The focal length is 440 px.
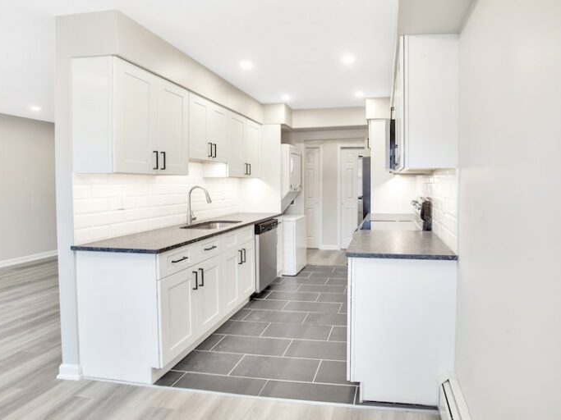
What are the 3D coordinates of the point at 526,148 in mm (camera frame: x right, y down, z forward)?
(690, -174, 1251)

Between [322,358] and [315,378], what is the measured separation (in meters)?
0.34

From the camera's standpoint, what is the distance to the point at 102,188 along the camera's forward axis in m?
3.14

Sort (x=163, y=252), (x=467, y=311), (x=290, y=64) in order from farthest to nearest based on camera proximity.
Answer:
(x=290, y=64) → (x=163, y=252) → (x=467, y=311)

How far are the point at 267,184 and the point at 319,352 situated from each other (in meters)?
3.14

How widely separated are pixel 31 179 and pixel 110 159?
548cm

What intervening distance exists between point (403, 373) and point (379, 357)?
0.15m

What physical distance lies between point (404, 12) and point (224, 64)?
90.9 inches

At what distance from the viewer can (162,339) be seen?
2.77 metres

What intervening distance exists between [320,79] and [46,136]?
17.4 ft

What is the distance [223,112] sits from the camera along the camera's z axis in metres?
4.70

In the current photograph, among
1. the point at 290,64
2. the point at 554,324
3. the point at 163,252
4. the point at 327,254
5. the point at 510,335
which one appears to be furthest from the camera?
the point at 327,254

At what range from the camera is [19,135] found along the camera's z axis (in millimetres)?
7074

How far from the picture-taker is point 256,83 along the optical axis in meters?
4.90

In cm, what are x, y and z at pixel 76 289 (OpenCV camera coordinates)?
(-133, 52, 285)

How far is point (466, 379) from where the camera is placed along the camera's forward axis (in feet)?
6.64

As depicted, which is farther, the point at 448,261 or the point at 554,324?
the point at 448,261

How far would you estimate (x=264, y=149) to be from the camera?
6153 millimetres

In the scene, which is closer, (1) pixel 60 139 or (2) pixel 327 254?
(1) pixel 60 139

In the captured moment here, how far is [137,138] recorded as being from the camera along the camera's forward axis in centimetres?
308

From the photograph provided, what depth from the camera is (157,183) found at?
392 cm

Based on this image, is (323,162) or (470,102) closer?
(470,102)

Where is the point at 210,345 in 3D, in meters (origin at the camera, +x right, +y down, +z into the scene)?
(-0.55, 1.07, 3.48)
